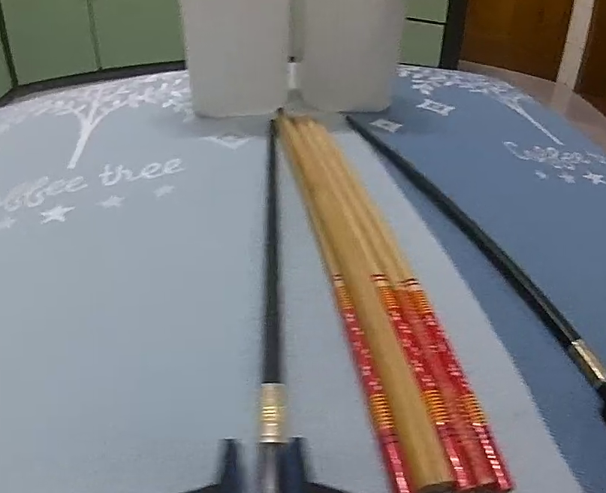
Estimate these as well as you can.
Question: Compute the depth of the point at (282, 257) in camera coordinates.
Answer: About 18.9 centimetres

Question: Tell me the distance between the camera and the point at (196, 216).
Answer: About 20.9 centimetres

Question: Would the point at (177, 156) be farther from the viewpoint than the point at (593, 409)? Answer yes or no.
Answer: Yes

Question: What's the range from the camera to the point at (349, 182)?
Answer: About 23.0 centimetres

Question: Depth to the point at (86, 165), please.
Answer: About 24.8 centimetres

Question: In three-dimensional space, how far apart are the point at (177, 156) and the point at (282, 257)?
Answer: About 10.6 centimetres

